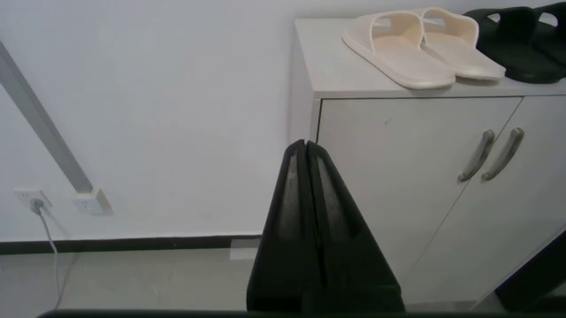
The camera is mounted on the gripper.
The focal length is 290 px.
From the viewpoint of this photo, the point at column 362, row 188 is 38 cm away.
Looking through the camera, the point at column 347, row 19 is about 46 cm away.
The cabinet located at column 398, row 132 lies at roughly 32 cm from the camera.
